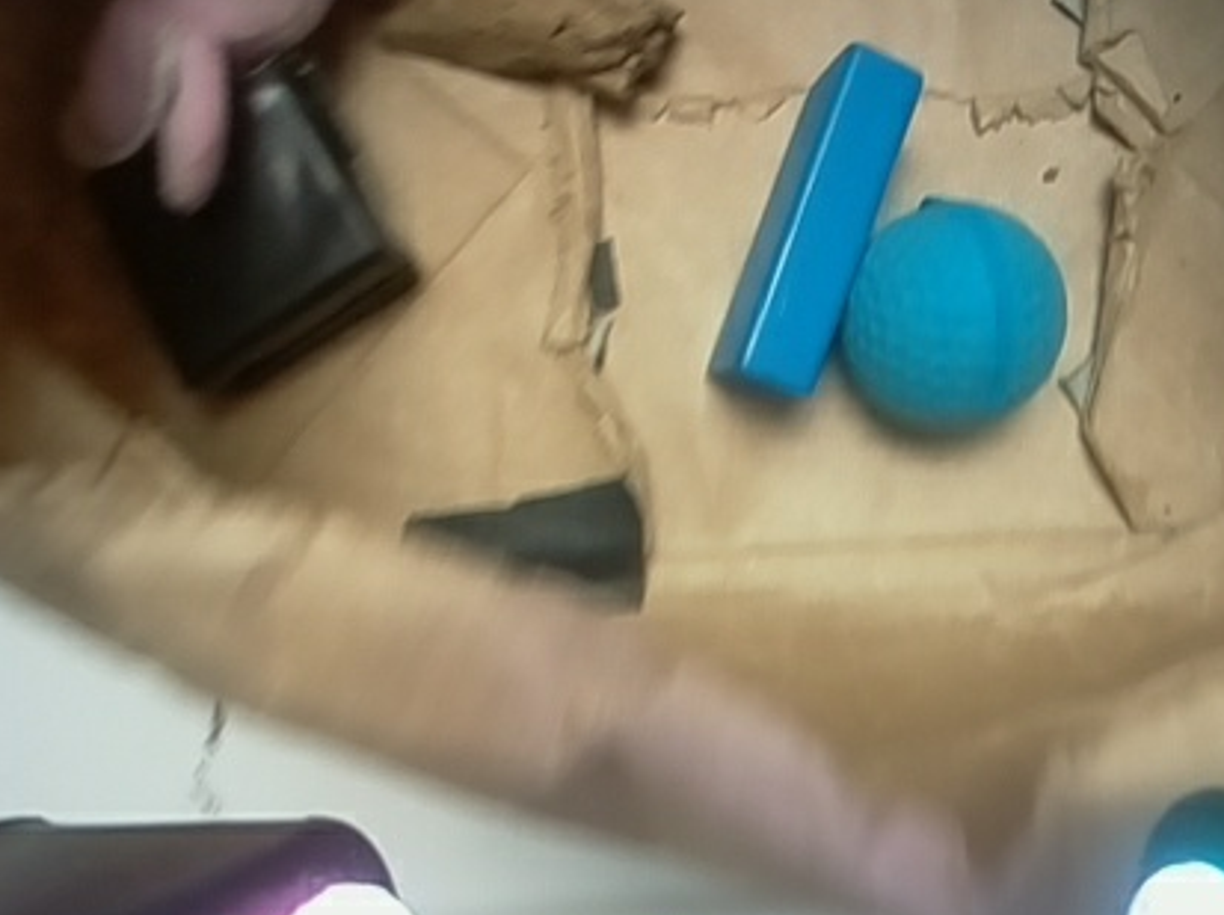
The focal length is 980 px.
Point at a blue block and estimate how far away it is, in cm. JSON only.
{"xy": [813, 220], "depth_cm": 16.8}
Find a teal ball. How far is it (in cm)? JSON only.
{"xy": [958, 315], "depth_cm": 16.4}
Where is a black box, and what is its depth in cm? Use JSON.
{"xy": [253, 217], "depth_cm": 16.9}
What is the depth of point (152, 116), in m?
0.159
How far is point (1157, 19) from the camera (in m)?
0.190
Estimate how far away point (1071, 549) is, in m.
0.192
